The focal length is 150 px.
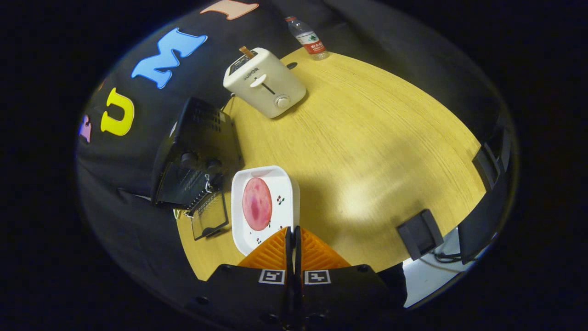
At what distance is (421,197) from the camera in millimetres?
142

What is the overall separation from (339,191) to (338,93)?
0.253m

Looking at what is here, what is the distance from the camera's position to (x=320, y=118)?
0.958ft

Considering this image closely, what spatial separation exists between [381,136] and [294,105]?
0.242 metres

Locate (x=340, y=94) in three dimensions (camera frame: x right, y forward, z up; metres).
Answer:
(0.097, 0.289, 0.193)

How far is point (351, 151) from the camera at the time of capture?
22.7 cm

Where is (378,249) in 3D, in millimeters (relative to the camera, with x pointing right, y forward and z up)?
(108, 146, -125)

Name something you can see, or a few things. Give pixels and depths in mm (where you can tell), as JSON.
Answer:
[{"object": "food", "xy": [257, 203], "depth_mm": 191}, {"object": "clear plastic bottle", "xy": [306, 37]}, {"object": "plate", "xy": [287, 215]}, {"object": "toaster oven", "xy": [195, 152], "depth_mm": 247}, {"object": "table", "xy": [367, 152], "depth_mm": 212}, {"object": "cream pop-up toaster", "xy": [265, 84], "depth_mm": 246}]

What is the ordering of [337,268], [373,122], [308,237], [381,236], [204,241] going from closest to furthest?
[337,268] < [308,237] < [381,236] < [373,122] < [204,241]

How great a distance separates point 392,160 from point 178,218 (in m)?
0.982

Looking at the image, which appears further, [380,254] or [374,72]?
[374,72]

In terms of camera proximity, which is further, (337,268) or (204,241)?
(204,241)

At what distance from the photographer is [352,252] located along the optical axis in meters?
0.164

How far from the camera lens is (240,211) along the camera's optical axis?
21.0 centimetres

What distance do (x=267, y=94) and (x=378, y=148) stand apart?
245 millimetres

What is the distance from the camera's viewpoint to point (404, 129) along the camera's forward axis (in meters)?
0.187

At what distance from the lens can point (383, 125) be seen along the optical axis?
0.690ft

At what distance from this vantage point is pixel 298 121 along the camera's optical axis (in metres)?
0.323
